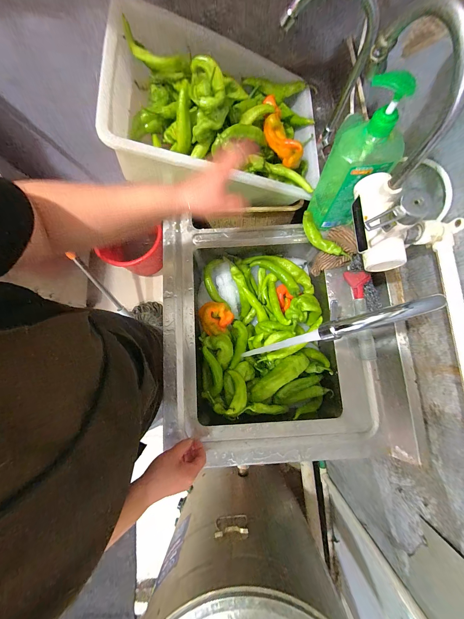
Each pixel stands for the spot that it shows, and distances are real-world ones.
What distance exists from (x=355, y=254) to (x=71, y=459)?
0.588 m

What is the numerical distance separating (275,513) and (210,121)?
103.4 cm

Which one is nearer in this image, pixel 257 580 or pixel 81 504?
pixel 81 504

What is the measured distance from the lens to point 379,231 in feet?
1.216

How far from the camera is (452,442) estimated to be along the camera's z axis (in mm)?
417

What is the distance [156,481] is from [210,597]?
293 mm

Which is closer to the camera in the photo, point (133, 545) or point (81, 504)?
point (81, 504)

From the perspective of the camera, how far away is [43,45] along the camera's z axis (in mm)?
644

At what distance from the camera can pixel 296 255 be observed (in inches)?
26.33

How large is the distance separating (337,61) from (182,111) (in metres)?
0.492

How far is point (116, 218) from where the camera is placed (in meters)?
0.361

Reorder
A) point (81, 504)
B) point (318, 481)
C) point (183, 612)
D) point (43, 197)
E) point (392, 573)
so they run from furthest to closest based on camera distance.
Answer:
1. point (318, 481)
2. point (392, 573)
3. point (183, 612)
4. point (43, 197)
5. point (81, 504)

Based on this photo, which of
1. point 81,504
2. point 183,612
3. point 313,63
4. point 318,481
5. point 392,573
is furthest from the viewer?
point 318,481

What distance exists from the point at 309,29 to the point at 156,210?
65.1cm

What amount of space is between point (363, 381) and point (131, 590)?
140.5cm

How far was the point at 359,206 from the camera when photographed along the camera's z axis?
40.1cm

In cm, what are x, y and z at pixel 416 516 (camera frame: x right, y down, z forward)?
(38.9, 43.6, 51.2)

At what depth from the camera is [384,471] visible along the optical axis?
0.618m

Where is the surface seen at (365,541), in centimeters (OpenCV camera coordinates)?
(39.8, 69.0, 72.5)

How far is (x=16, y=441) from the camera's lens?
181mm

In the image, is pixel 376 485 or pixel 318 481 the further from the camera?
pixel 318 481

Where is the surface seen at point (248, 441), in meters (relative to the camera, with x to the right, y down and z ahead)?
(0.033, 0.271, 0.500)

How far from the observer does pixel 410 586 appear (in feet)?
1.763
